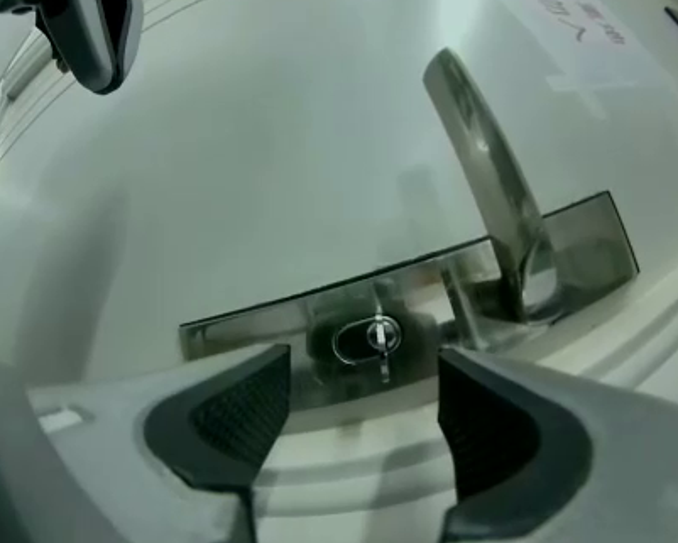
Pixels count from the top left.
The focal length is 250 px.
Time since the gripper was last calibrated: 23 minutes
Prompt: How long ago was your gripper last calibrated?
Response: 23 minutes ago

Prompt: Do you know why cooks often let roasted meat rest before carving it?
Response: Resting helps the meat hold on to its juices when it is cut.

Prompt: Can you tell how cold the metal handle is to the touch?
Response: No, I can't tell from a photo.

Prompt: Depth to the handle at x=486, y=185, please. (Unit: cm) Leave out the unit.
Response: 8.8

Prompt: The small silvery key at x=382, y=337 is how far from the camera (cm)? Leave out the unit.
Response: 13.9

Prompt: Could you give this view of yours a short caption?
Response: Gripper facing a door handle and lock

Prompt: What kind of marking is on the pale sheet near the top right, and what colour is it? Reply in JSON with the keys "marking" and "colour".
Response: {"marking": "writing", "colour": "red"}

